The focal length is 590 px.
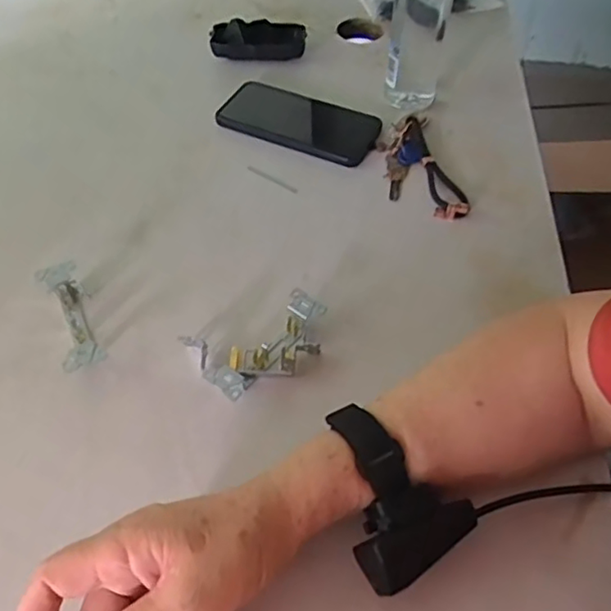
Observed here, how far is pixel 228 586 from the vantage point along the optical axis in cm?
29.5

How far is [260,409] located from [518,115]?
1.601 ft

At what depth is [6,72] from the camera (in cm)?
68.7

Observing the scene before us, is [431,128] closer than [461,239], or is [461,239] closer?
[461,239]

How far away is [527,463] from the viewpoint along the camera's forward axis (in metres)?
0.376

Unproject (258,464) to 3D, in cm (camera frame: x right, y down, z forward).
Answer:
(-3.2, 10.8, 40.1)

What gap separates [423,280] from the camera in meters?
0.519

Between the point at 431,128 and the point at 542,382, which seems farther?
the point at 431,128

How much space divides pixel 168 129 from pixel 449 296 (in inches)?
13.86

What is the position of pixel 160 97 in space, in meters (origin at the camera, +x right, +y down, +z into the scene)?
(-0.167, -0.239, 0.682)

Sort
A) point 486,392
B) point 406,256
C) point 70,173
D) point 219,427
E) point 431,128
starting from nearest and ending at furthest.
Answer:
point 486,392, point 219,427, point 406,256, point 70,173, point 431,128

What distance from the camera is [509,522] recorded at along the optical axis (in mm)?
375

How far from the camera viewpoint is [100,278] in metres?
0.509

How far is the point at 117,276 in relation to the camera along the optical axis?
0.512m

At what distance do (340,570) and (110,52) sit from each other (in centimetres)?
64.7

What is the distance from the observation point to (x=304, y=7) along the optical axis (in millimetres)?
797

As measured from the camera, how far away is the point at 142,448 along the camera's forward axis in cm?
41.8

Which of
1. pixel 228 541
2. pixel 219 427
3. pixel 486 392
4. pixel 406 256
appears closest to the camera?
pixel 228 541

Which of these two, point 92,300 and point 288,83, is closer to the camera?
point 92,300

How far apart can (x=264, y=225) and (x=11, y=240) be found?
0.228m

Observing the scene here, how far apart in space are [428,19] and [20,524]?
0.702 m

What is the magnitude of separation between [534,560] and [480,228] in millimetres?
289

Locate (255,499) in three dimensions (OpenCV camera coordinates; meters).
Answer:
(-0.027, 0.105, 0.322)
